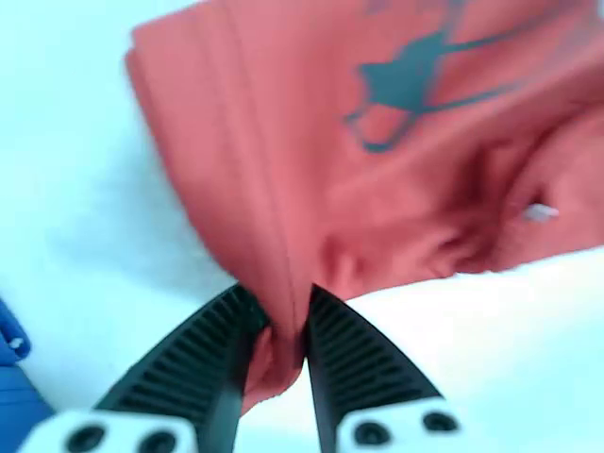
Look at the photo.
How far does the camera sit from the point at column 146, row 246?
The point at column 146, row 246 sits about 0.198 m away.
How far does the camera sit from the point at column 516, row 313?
The point at column 516, row 313 sits about 0.221 m away.
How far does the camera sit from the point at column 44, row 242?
The point at column 44, row 242 sits about 0.195 m away.
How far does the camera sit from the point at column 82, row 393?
The point at column 82, row 393 sits about 0.243 m away.
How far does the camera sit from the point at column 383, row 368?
The point at column 383, row 368 sits about 0.091 m away.
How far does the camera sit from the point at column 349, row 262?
The point at column 349, row 262 sits about 0.191 m away.
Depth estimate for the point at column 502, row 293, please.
It's about 0.215 m away.
